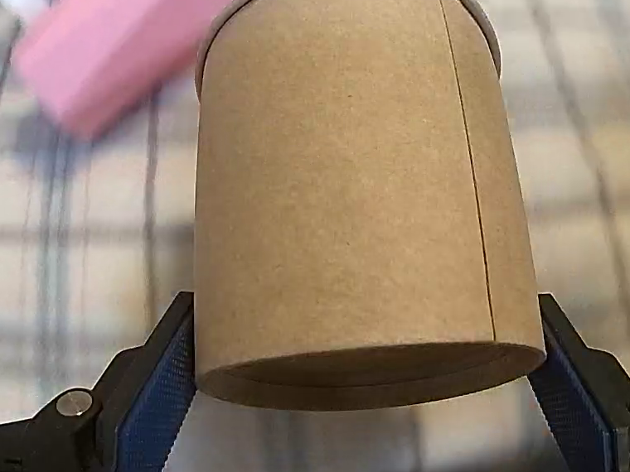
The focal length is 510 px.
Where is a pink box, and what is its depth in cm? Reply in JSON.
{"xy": [132, 26], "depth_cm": 17.0}
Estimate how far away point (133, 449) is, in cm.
6.8
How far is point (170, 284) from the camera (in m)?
0.18
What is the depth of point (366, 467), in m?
0.15
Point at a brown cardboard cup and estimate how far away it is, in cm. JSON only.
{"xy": [362, 243], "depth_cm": 8.1}
